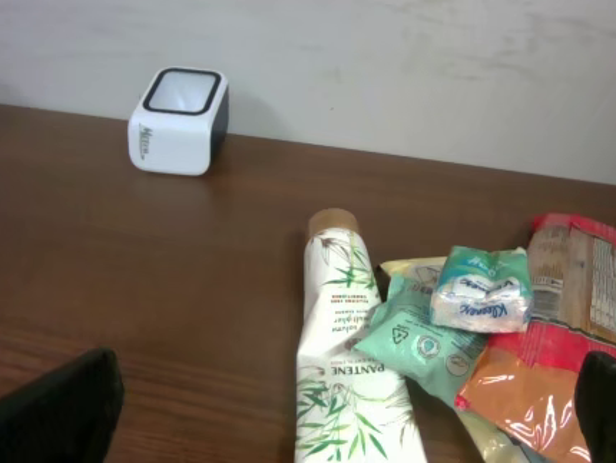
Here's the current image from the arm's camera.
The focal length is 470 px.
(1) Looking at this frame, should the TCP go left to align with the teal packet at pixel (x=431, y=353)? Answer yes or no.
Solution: No.
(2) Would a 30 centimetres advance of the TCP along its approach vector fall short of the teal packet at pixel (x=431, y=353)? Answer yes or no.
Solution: No.
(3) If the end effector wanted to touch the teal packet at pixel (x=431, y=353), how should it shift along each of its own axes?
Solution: 4.7 centimetres right, then 11.2 centimetres down, then 12.9 centimetres forward.
